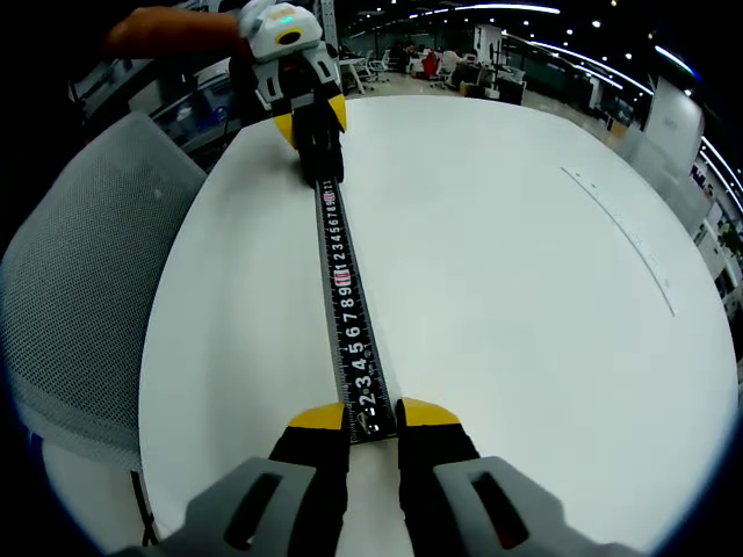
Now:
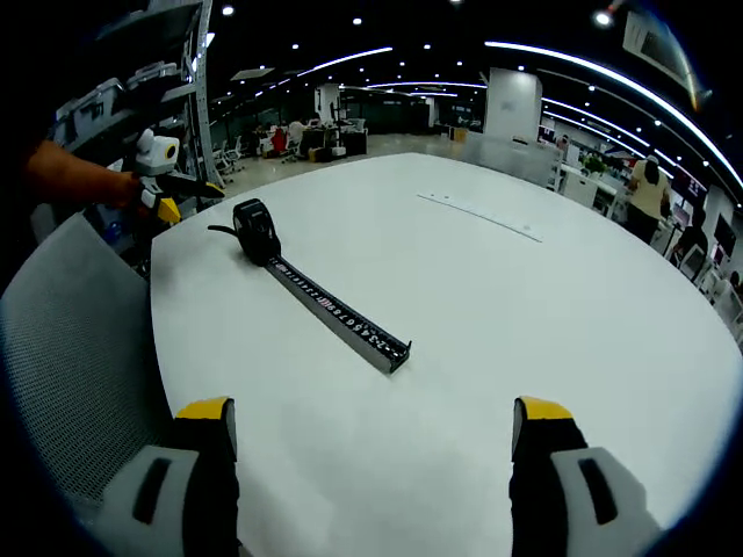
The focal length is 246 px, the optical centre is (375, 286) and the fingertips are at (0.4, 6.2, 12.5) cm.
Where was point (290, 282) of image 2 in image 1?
[324, 223]
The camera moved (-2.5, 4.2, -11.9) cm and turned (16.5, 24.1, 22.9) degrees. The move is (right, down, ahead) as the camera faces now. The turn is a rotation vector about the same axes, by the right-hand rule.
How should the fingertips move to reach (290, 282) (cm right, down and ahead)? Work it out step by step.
Match in image 1: (324, 223)
Lens distortion: small
Without the rotation = (324, 223) rotated by (-16.5, -24.1, -22.9) degrees = (191, 342)
Disparity in x = 191 − 290 = -99 px
Pixels from centre = 191 − 375 = -184 px
Depth = (focal length × move right − pixels from centre × move ahead) ÷ disparity = (246 × (-2.5) − (-184) × (-11.9)) ÷ (-99) = (-615 − 2189.6) ÷ (-99) = -2804.6 ÷ (-99) = 28.3 cm
Right of the camera ≈ -10.2 cm
Down from the camera ≈ -0.5 cm
Offset = (right, down, depth) − fingertips = (-10.2, -0.5, 28.3) − (0.4, 6.2, 12.5) = (-10.6, -6.7, 15.8) cm
Between the fingers? no
